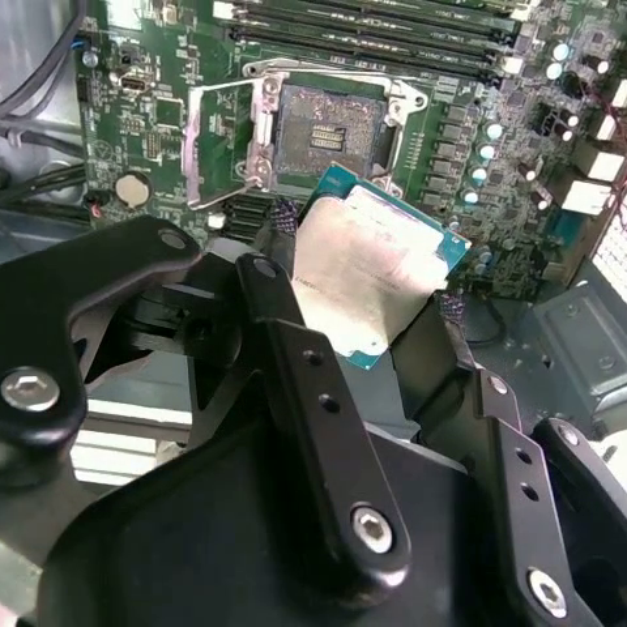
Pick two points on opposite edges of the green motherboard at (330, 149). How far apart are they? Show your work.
Actual size ≈ 28.5 cm
Opposite edges: (88, 149), (572, 149)
Size in pixels = 572 − 88 = 484 px
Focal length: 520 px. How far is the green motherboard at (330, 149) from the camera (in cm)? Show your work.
Distance from the camera = focal length × actual size / size in pixels = 520 × 28.5 / 484 = 30.6 cm
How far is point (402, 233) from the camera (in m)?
0.138
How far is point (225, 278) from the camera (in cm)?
11.1
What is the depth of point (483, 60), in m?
0.271
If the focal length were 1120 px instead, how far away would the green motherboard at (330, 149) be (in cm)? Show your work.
Distance from the camera = focal length × actual size / size in pixels = 1120 × 28.5 / 484 = 66.0 cm
